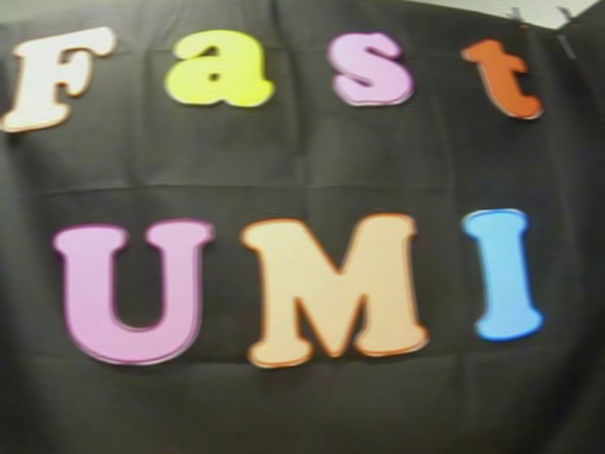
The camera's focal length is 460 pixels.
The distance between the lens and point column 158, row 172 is 79.9 centimetres.
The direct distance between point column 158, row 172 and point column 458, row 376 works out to 72.4 centimetres.
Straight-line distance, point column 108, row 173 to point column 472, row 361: 81.5 centimetres.
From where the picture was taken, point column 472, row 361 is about 78.2 centimetres away.
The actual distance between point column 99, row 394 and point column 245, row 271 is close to 37.0 centimetres.
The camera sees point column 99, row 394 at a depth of 68.0 centimetres.
